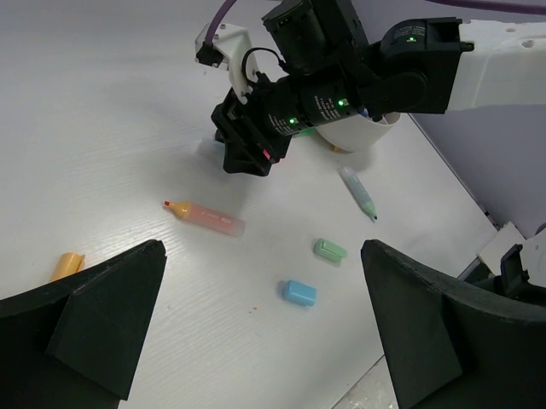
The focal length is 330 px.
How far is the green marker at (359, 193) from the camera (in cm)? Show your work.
True size ≈ 10.4 cm
Opposite edges: (344, 168), (376, 220)
Size in the image = √((376 − 344)² + (220 − 168)²) = 61 px
Depth = focal length × true size / size in the image = 330 × 10.4 / 61 = 56.3 cm
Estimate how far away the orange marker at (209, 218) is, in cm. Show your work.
True size ≈ 10.1 cm
Opposite edges: (165, 204), (243, 230)
Size in the image = √((243 − 165)² + (230 − 204)²) = 82 px
Depth = focal length × true size / size in the image = 330 × 10.1 / 82 = 40.6 cm
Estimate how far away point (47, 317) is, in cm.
7.5
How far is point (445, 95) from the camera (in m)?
0.278
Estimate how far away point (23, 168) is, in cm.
35.3
